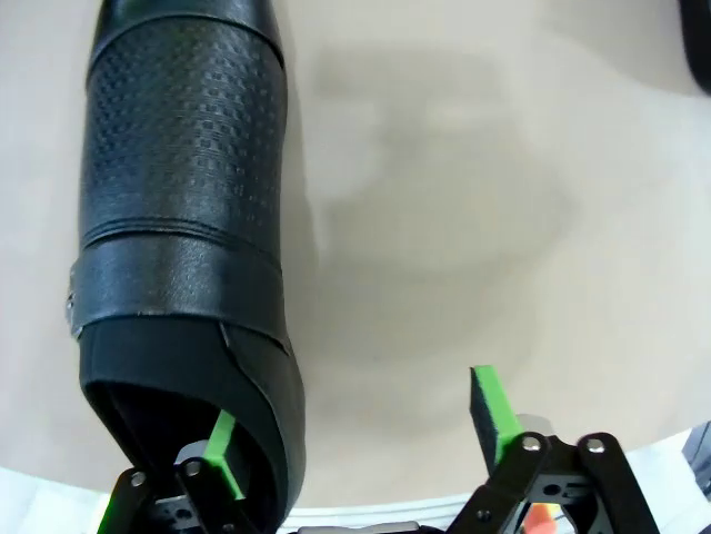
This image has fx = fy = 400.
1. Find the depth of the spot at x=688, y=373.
It's about 22.5 cm away.
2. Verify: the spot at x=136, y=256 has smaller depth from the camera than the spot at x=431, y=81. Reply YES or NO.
YES
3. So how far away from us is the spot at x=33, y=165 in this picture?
Its depth is about 16.1 cm.
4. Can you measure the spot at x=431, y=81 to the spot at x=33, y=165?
roughly 20.7 cm
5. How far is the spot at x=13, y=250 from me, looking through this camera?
17.9 cm.
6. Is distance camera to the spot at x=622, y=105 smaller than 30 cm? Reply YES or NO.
YES
